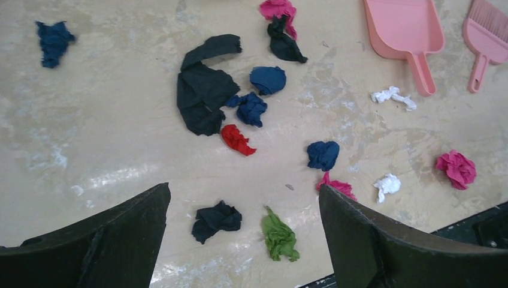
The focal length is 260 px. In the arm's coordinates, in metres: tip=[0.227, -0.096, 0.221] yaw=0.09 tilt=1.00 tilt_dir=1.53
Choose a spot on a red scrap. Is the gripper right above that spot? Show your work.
Red scrap: at (235, 140)
Spot straight below the gripper: (217, 185)
Offset right in the image ~ 0.023 m
Offset up in the image ~ 0.060 m
Image right, in the arm's axes = (cos(yaw), sin(yaw)) = (cos(0.09), sin(0.09)) = (0.996, 0.090)
Image up, in the arm's axes = (-sin(yaw), cos(yaw)) = (-0.090, 0.996)
Move = offset right * image right + offset up * image up = 0.023 * (0.996, 0.090) + 0.060 * (-0.090, 0.996) = (0.018, 0.062) m
Goal = tip + move = (0.227, -0.096) + (0.018, 0.062) = (0.245, -0.034) m
Length of the move = sqrt(0.018**2 + 0.062**2) = 0.065 m
Lined up (within 0.02 m)? 0.065 >= 0.02, so no
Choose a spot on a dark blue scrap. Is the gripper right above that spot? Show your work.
Dark blue scrap: at (55, 35)
Spot straight below the gripper: (217, 185)
Offset right in the image ~ -0.205 m
Offset up in the image ~ 0.179 m
Image right, in the arm's axes = (cos(yaw), sin(yaw)) = (cos(0.09), sin(0.09)) = (0.996, 0.090)
Image up, in the arm's axes = (-sin(yaw), cos(yaw)) = (-0.090, 0.996)
Move = offset right * image right + offset up * image up = -0.205 * (0.996, 0.090) + 0.179 * (-0.090, 0.996) = (-0.220, 0.160) m
Goal = tip + move = (0.227, -0.096) + (-0.220, 0.160) = (0.007, 0.064) m
Length of the move = sqrt((-0.220)**2 + 0.160**2) = 0.272 m
Lined up (within 0.02 m)? 0.272 >= 0.02, so no
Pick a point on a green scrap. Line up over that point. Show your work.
Green scrap: at (279, 234)
Spot straight below the gripper: (217, 185)
Offset right in the image ~ 0.087 m
Offset up in the image ~ -0.068 m
Image right, in the arm's axes = (cos(yaw), sin(yaw)) = (cos(0.09), sin(0.09)) = (0.996, 0.090)
Image up, in the arm's axes = (-sin(yaw), cos(yaw)) = (-0.090, 0.996)
Move = offset right * image right + offset up * image up = 0.087 * (0.996, 0.090) + (-0.068) * (-0.090, 0.996) = (0.093, -0.060) m
Goal = tip + move = (0.227, -0.096) + (0.093, -0.060) = (0.320, -0.156) m
Length of the move = sqrt(0.093**2 + (-0.060)**2) = 0.111 m
Lined up already (within 0.02 m)? 0.111 >= 0.02, so no
